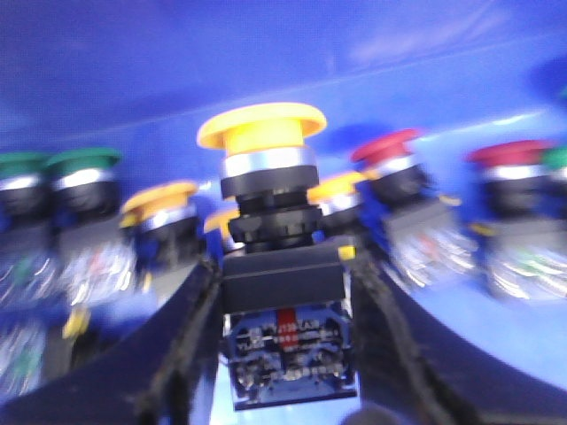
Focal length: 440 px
Check which of the spot at [256, 297] and the spot at [446, 305] is farther from the camera. Answer in a sentence. -> Between the spot at [446, 305] and the spot at [256, 297], the one that lies farther from the camera is the spot at [446, 305].
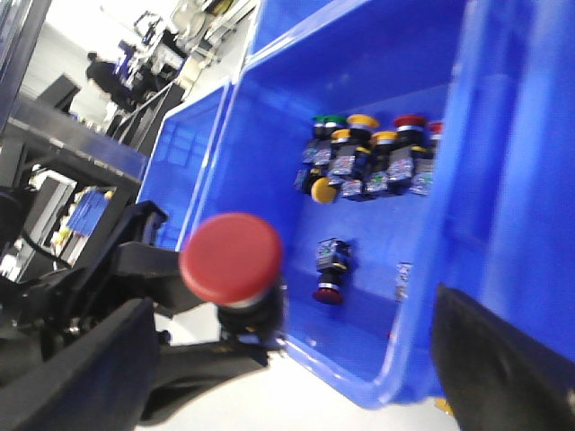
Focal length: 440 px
Check which of the spot at [404, 216] and the spot at [465, 74] is farther from the camera. Answer in a sentence. -> Between the spot at [465, 74] and the spot at [404, 216], the one that lies farther from the camera is the spot at [404, 216].
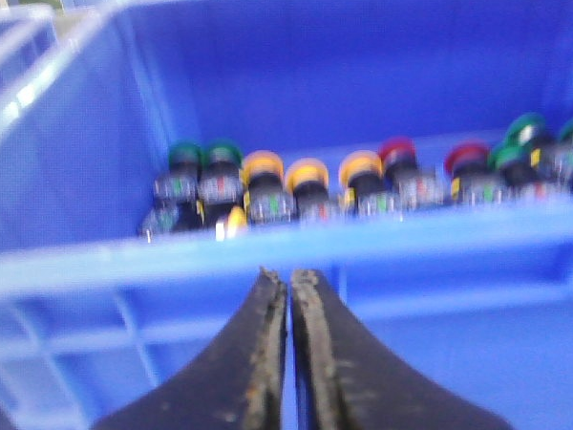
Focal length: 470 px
Check which of the spot at [263, 41] and the spot at [287, 393] is farther from the camera. Answer in a sentence. -> Between the spot at [287, 393] and the spot at [263, 41], the one that lies farther from the camera is the spot at [263, 41].
